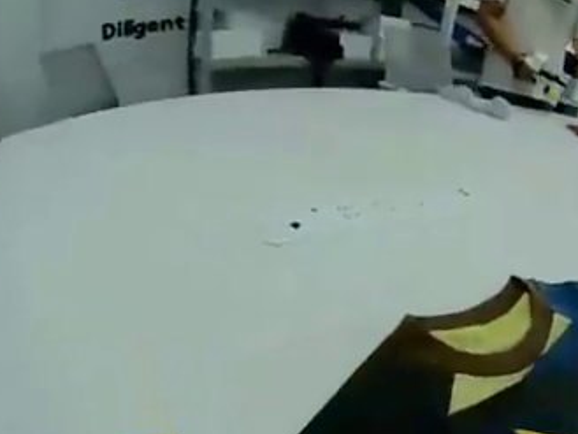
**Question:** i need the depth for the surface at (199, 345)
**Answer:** 8.5 inches

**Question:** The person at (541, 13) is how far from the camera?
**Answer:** 39.4 inches

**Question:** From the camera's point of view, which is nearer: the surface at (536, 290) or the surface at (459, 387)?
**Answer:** the surface at (459, 387)

